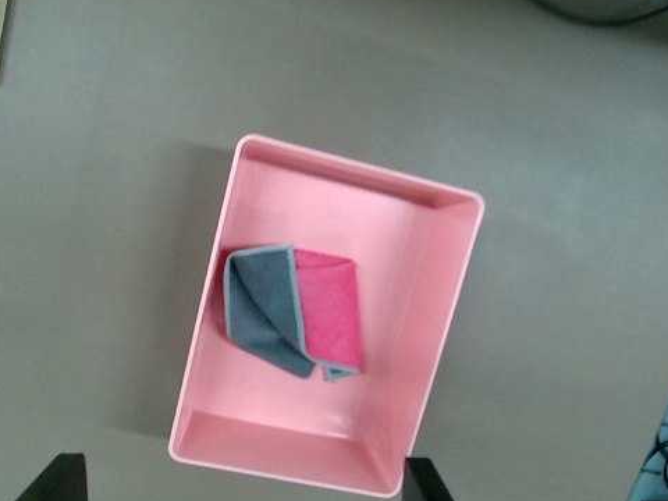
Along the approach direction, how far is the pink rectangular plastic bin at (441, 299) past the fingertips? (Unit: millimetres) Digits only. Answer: 392
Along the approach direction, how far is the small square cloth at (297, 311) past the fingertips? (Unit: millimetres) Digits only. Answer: 422
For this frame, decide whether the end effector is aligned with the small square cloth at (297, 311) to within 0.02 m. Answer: No.
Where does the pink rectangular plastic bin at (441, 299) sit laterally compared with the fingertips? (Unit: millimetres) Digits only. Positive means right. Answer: +176
